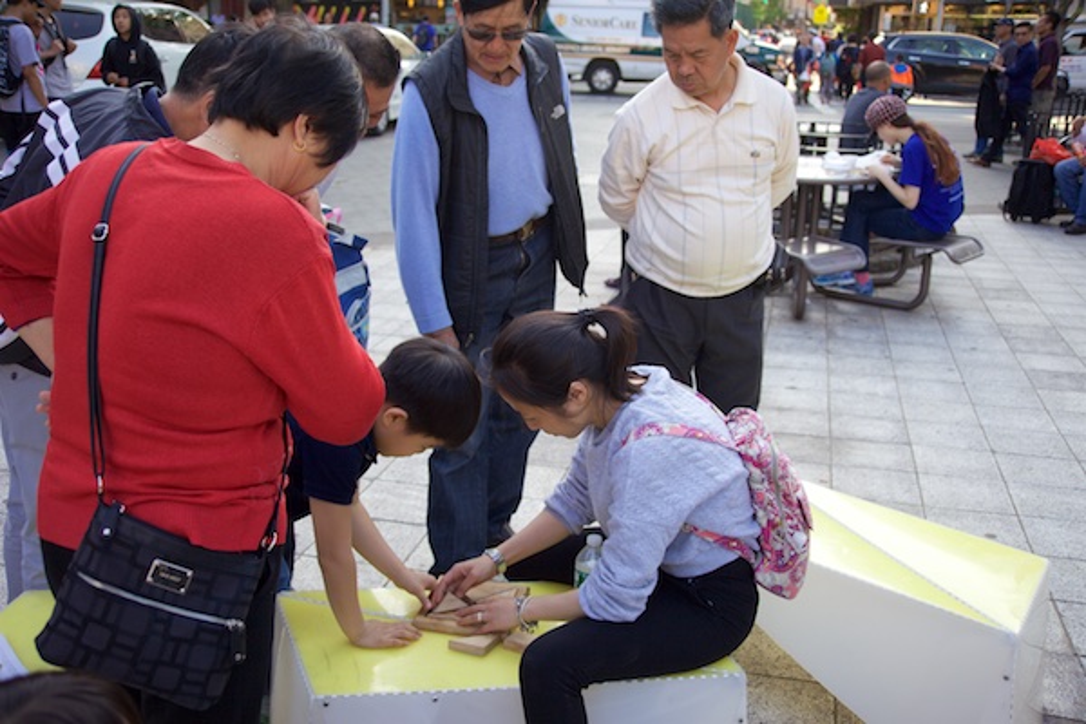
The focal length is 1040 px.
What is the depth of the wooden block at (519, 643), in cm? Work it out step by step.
Endpoints: (502, 645), (535, 635)
Physical size ≈ 7.0 cm
Size in pixels = √((535 - 502)² + (645 - 635)²) = 34 px
Depth = focal length × physical size / size in pixels = 1040 × 7.0 / 34 = 214.1 cm
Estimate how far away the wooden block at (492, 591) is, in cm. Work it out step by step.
Endpoints: (463, 596), (529, 586)
Physical size ≈ 14.5 cm
Size in pixels = √((529 - 463)² + (596 - 586)²) = 67 px
Depth = focal length × physical size / size in pixels = 1040 × 14.5 / 67 = 225.1 cm
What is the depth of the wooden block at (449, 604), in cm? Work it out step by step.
Endpoints: (430, 613), (462, 598)
Physical size ≈ 7.6 cm
Size in pixels = √((462 - 430)² + (613 - 598)²) = 35 px
Depth = focal length × physical size / size in pixels = 1040 × 7.6 / 35 = 225.8 cm
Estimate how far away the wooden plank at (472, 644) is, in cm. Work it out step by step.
Endpoints: (448, 643), (501, 641)
Physical size ≈ 10.6 cm
Size in pixels = √((501 - 448)² + (643 - 641)²) = 53 px
Depth = focal length × physical size / size in pixels = 1040 × 10.6 / 53 = 208.0 cm
